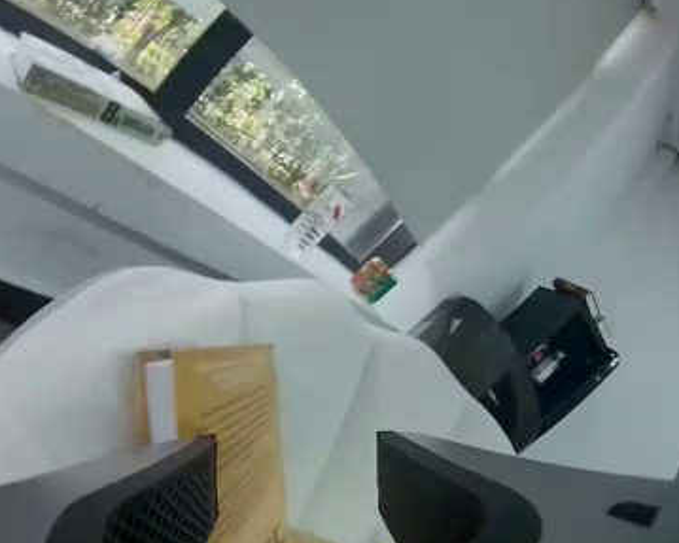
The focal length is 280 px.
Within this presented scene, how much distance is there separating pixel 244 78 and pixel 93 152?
48.8 cm

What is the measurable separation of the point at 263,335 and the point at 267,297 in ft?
0.166

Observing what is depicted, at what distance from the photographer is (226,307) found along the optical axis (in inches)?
10.77

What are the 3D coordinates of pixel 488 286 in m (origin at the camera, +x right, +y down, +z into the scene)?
(0.632, 0.057, 1.161)

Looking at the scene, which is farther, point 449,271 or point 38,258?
point 449,271

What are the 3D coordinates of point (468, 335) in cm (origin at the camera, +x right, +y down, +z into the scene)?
(47.7, 23.0, 101.0)

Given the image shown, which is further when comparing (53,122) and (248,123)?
(248,123)

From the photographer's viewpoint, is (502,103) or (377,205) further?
(377,205)

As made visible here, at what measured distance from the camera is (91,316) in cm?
14.9

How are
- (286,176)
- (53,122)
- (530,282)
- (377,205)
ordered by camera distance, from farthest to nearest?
1. (530,282)
2. (377,205)
3. (286,176)
4. (53,122)

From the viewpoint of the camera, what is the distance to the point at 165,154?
1.343 ft

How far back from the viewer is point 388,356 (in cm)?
47.3

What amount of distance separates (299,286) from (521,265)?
121.3 cm

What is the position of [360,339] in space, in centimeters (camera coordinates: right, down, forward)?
(3.5, 10.9, 45.1)

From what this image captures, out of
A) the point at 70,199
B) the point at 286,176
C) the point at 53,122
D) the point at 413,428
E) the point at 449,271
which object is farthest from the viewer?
the point at 449,271

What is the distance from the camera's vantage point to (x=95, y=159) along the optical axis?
26.6cm

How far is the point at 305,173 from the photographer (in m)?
0.865

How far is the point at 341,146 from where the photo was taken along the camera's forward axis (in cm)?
85.8

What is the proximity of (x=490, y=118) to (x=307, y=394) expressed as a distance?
3.373ft

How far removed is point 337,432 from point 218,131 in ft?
2.340

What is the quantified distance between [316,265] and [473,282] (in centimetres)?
66.6

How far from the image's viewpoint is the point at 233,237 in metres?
0.439

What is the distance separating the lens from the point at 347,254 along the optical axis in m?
1.065
